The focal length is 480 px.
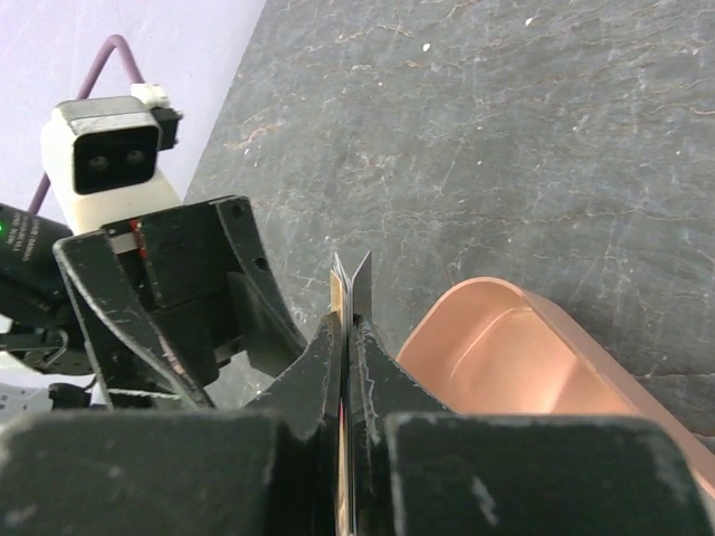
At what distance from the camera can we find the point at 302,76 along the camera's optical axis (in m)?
0.563

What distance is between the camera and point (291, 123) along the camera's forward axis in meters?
0.556

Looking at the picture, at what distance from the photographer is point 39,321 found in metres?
0.303

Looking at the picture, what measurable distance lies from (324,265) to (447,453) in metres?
0.397

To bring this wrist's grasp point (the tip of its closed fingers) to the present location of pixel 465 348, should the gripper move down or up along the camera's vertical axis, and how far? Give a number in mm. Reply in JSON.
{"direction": "down", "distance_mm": 29}

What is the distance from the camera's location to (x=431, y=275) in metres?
0.323

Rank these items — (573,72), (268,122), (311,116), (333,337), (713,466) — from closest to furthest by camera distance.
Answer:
(333,337) → (713,466) → (573,72) → (311,116) → (268,122)

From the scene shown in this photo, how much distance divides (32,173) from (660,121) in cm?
85.8

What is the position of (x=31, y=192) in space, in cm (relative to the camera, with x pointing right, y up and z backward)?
(-53.0, 12.3, -77.5)

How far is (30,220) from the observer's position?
0.281 meters

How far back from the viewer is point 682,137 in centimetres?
22.2

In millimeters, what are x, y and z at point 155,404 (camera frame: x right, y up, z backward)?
(-97, -66, -229)

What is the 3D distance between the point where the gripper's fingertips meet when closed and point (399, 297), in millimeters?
195

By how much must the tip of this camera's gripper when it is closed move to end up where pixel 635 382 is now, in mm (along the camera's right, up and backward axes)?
(118, -30, -49)

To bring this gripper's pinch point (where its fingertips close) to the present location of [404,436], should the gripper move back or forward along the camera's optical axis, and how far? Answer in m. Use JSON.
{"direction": "back", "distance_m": 0.117}

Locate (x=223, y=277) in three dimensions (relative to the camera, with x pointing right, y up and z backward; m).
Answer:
(-0.076, -0.005, -0.273)

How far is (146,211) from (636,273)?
0.246 meters

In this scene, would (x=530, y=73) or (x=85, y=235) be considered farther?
(x=530, y=73)

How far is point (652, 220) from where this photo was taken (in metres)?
0.223

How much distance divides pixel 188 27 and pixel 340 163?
0.508 metres

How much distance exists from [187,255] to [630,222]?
22.5 cm

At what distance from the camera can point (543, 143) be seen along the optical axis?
0.922 feet

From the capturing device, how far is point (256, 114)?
2.119 ft

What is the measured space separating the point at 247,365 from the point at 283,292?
0.290 feet

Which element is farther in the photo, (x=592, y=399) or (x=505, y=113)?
(x=505, y=113)

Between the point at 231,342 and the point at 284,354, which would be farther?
the point at 231,342

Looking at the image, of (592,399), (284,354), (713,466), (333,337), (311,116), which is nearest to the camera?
(333,337)
